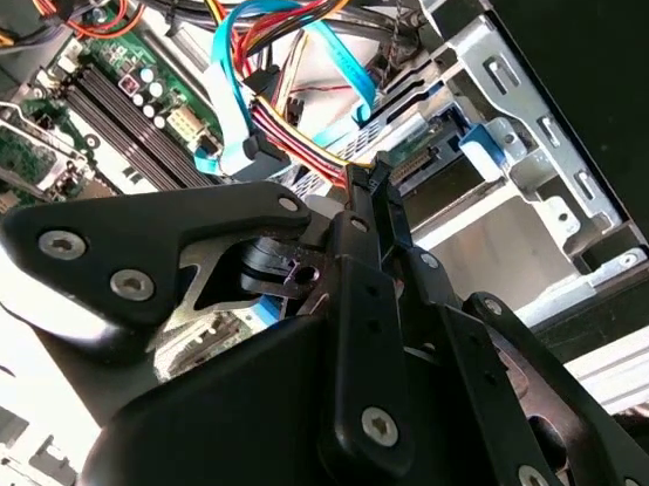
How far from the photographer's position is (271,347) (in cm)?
7.8

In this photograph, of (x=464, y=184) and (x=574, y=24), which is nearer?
(x=574, y=24)

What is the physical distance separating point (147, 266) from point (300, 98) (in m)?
0.245

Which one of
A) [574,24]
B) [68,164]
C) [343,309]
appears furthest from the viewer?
[68,164]

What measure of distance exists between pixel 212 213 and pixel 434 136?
0.310ft

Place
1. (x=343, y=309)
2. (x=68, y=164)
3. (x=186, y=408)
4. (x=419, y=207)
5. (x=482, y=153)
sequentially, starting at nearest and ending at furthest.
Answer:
(x=186, y=408) < (x=343, y=309) < (x=482, y=153) < (x=419, y=207) < (x=68, y=164)

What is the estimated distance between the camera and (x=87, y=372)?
0.068 meters

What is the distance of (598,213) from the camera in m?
0.147

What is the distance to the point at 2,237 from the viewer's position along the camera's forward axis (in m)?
0.068

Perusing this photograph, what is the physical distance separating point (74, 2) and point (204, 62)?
77mm

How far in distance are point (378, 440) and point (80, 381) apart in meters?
0.043

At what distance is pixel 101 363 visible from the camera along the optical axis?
0.230 feet

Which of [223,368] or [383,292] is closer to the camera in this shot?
[223,368]

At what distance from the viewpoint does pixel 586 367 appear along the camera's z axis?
39.3 centimetres

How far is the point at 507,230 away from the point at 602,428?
170 millimetres

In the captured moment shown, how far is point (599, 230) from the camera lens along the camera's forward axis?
153 mm

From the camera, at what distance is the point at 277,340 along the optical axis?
8.0 cm

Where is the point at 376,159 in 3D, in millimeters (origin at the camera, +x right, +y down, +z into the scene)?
(18, -28, 157)

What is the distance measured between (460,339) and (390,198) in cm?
6.6

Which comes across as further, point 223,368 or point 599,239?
point 599,239

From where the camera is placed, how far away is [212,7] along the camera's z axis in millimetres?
219

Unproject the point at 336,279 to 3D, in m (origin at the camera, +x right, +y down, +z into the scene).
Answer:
(0.003, 0.007, 0.095)

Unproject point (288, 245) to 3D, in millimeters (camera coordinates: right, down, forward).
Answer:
(-8, 1, 110)
